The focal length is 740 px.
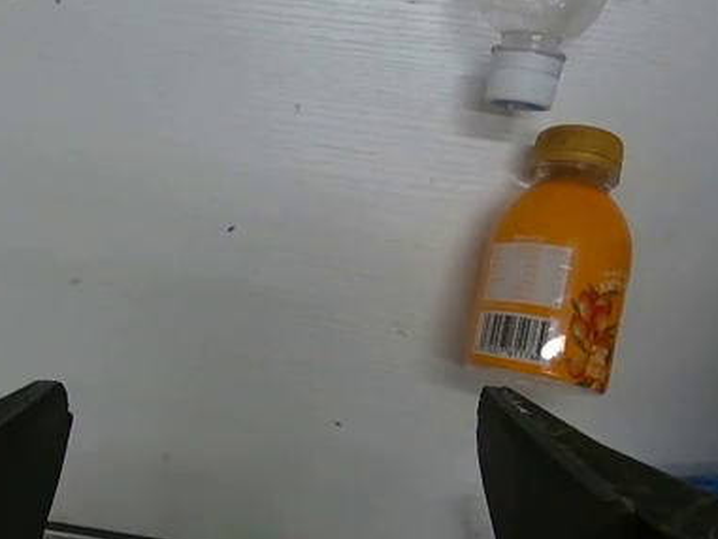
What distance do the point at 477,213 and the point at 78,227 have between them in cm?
20.3

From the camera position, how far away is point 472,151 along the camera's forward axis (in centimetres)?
37.7

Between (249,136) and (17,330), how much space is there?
158 millimetres

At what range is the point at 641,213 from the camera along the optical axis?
1.261ft

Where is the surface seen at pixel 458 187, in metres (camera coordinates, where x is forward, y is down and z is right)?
(0.378, -0.040, 0.049)

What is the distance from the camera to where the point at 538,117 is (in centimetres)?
37.6

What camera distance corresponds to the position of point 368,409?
386mm

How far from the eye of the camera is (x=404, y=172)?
1.233 ft

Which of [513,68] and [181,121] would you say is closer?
[513,68]

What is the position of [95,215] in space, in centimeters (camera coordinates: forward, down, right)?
(37.0, -2.7, -13.5)

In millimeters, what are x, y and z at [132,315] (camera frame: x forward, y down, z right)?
(375, 24, -117)

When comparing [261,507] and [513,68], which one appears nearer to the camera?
[513,68]

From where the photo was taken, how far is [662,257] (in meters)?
0.39

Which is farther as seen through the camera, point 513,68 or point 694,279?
point 694,279

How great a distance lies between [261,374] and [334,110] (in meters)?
0.14

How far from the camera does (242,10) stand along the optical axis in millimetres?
364

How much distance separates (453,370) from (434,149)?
0.369 feet

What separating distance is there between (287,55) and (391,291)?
0.417ft

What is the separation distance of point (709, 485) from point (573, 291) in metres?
0.14

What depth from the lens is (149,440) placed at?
38.2 centimetres

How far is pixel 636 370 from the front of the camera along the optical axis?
39.2cm
